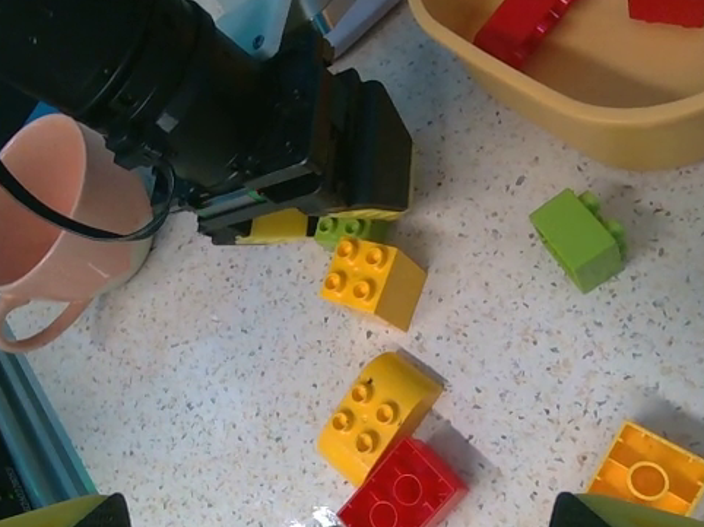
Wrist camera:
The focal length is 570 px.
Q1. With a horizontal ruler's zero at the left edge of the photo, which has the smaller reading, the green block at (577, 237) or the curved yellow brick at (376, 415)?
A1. The curved yellow brick.

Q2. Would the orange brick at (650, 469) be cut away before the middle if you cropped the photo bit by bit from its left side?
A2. No.

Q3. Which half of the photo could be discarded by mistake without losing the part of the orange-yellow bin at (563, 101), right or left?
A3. Left.

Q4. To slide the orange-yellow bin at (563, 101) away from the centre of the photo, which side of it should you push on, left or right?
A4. Left.

